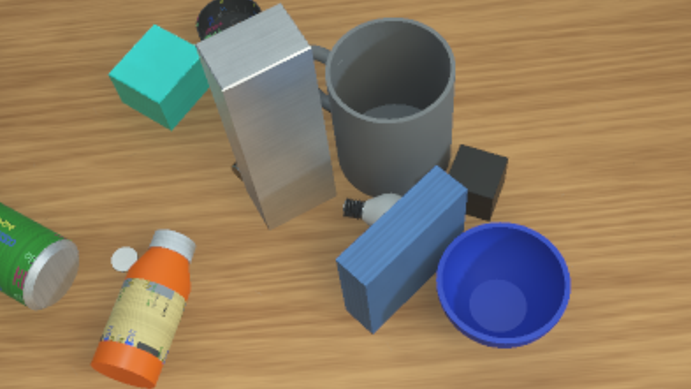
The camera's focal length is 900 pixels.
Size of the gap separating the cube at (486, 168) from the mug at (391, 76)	0.8 cm
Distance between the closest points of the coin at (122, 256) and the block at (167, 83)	10.0 cm
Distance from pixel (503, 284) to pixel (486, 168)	7.8 cm
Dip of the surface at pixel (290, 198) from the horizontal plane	90 degrees
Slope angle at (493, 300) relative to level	0 degrees
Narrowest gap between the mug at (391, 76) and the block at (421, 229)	2.6 cm
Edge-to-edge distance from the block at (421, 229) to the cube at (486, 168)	1.5 cm
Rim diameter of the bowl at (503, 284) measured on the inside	7.4 cm
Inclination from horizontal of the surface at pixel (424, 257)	90 degrees
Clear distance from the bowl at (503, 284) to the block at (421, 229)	0.5 cm
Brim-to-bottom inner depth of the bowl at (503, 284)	4.1 cm
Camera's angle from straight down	29 degrees
